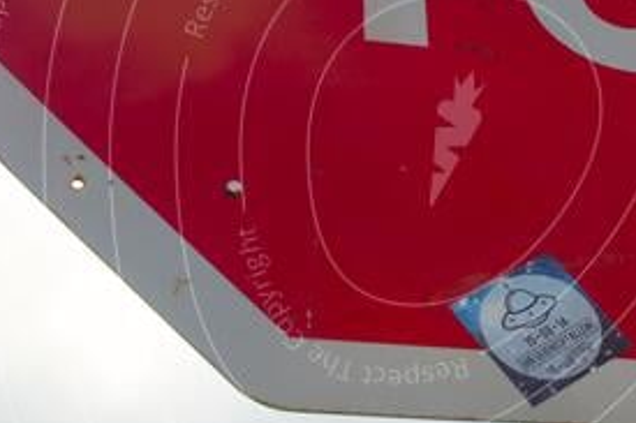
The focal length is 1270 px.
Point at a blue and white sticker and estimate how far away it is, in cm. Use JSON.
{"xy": [540, 327], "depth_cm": 81.7}
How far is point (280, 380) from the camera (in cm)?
75.5
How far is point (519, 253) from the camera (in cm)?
85.6
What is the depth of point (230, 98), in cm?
86.5
